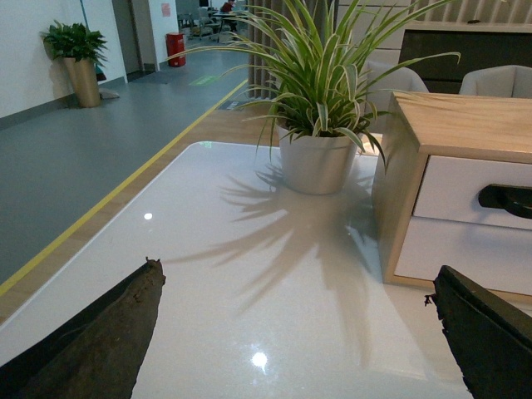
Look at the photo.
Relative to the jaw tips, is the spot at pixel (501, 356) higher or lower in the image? lower
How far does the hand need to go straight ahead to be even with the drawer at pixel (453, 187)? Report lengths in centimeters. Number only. 24.5
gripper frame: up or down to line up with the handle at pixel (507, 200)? down
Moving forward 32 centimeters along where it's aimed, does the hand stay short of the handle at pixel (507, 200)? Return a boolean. false
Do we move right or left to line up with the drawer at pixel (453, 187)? right
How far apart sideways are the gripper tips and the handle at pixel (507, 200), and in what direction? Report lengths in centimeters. 24.2 to the right
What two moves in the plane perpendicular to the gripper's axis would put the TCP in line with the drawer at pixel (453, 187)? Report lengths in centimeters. 19.8 to the right, then 9.6 down
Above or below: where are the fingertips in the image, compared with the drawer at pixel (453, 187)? below
